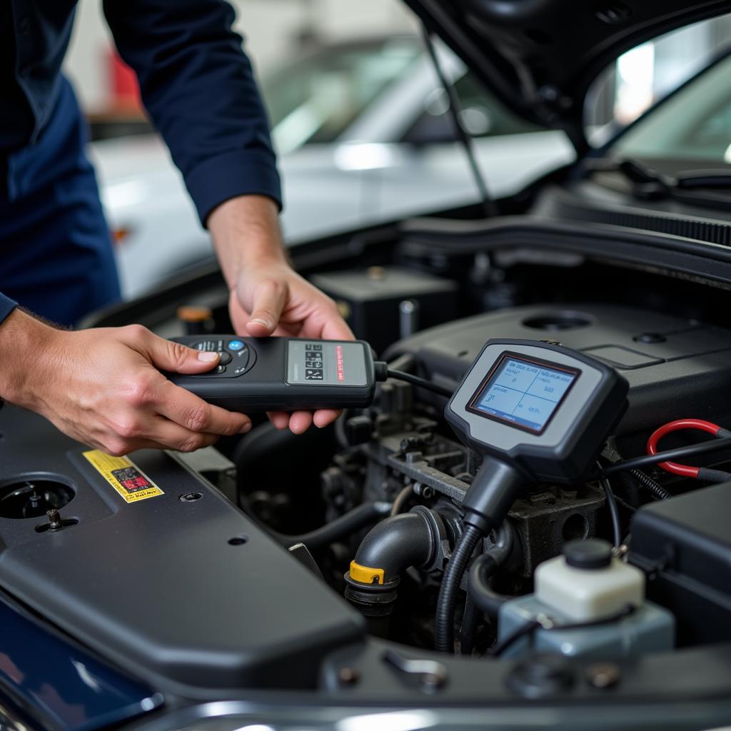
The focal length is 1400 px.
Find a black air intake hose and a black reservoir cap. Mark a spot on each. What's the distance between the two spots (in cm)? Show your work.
Black air intake hose: pixel (399, 545), depth ≈ 160.9 cm
Black reservoir cap: pixel (588, 554), depth ≈ 134.3 cm
Gap across the image ≈ 17.8 cm
Depth gap = 160.9 - 134.3 = 26.6 cm
Total distance = √(gap across the image² + depth gap²) = √(17.8² + 26.6²) = 32.0 cm
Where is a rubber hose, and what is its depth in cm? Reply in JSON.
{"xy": [452, 589], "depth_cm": 147.5}
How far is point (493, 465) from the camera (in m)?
1.517
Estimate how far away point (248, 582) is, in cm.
140.1
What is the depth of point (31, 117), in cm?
221.2
